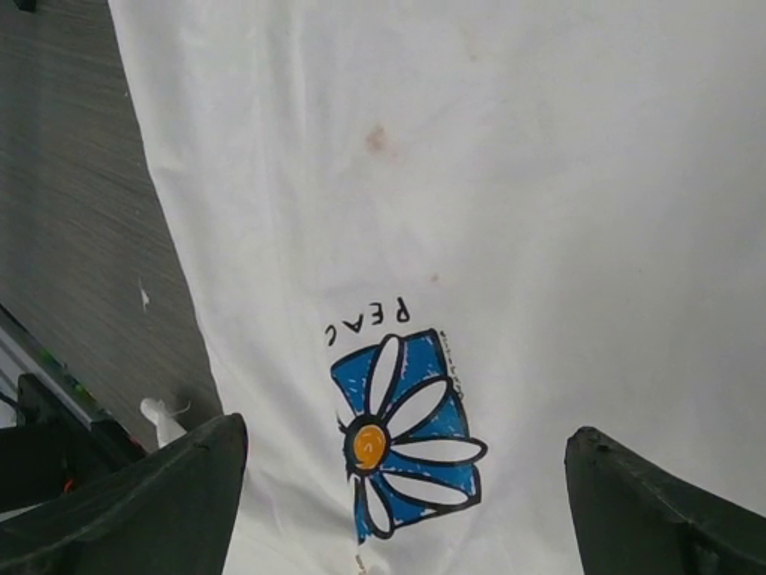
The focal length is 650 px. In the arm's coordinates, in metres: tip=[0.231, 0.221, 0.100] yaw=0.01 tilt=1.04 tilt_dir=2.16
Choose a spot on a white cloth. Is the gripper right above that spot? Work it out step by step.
White cloth: pixel (673, 213)
Going straight down, the gripper lands at: (578, 401)
Gap right in the picture ≈ 0.030 m
Gap up in the picture ≈ 0.057 m
Picture right, in the arm's axes = (cos(yaw), sin(yaw)) = (cos(0.01), sin(0.01)) = (1.000, 0.010)
Picture up, in the arm's axes = (-sin(yaw), cos(yaw)) = (-0.010, 1.000)
Move = gap right * picture right + gap up * picture up = 0.030 * (1.000, 0.010) + 0.057 * (-0.010, 1.000) = (0.029, 0.057) m
Goal = tip + move = (0.231, 0.221) + (0.029, 0.057) = (0.260, 0.278) m
Distance to move = sqrt(0.029^2 + 0.057^2) = 0.064 m
Lined up (within 0.02 m)? 0.064 >= 0.02, so no
